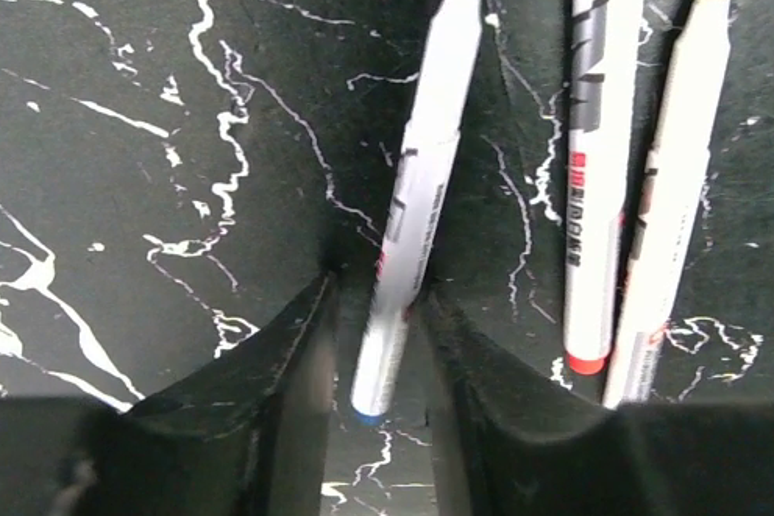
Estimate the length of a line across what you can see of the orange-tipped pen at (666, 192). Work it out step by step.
Actual size ≈ 1.0 cm
Edges: (642, 188), (699, 199)
Size in the image = √((699 - 642)² + (199 - 188)²) = 58 px
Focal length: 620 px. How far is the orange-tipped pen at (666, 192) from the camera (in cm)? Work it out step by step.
Distance = focal length × actual size / size in the image = 620 × 1.0 / 58 = 10.7 cm
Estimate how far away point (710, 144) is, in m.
0.115
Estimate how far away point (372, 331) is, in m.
0.149
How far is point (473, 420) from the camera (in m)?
0.068
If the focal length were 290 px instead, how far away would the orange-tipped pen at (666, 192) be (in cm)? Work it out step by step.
Distance = focal length × actual size / size in the image = 290 × 1.0 / 58 = 5.0 cm
